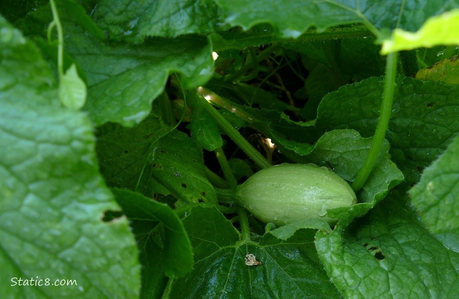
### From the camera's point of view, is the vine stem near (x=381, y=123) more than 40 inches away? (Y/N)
N

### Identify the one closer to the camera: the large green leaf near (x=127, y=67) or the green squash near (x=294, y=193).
Going with the large green leaf.

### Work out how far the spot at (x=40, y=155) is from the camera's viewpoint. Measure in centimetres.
I'd estimate 45.4 centimetres.

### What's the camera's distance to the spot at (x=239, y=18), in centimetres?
53.2 centimetres from the camera.

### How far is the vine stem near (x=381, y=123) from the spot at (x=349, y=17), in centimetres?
Just about 10.1 centimetres.

